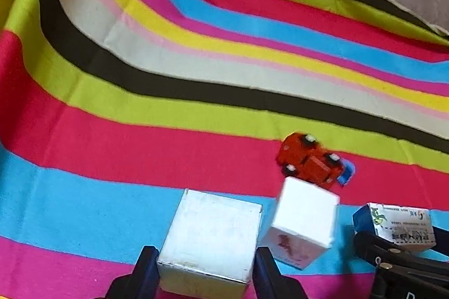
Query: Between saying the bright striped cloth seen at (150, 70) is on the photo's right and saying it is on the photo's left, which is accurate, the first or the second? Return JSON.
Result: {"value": "the second"}
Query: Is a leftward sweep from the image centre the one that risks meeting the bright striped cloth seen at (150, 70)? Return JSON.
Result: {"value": "yes"}
